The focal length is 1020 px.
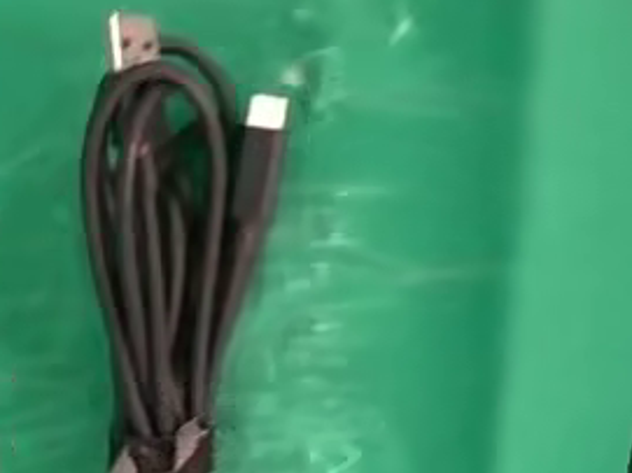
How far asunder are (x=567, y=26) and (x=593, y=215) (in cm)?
4.4

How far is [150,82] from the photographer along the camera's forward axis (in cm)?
24.0

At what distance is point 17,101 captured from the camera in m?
0.25

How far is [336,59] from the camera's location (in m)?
0.25

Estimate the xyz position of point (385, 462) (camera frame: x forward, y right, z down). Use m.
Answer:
(0.258, 0.018, 0.059)

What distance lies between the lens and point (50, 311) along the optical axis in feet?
0.85

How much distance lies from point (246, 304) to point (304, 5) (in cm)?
7.3

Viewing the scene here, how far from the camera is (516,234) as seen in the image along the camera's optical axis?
0.25 metres

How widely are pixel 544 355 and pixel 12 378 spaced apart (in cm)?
13.6

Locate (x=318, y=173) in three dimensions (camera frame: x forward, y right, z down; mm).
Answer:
(251, 0, -15)

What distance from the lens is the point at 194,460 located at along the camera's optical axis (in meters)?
0.25

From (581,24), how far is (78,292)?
5.41 inches

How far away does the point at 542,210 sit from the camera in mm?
249

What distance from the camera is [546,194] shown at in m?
0.25

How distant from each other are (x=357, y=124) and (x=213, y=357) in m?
0.07

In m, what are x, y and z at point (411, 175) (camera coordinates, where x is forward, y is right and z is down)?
(0.250, 0.023, -0.014)

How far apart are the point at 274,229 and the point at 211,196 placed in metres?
0.02

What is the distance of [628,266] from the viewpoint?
250mm
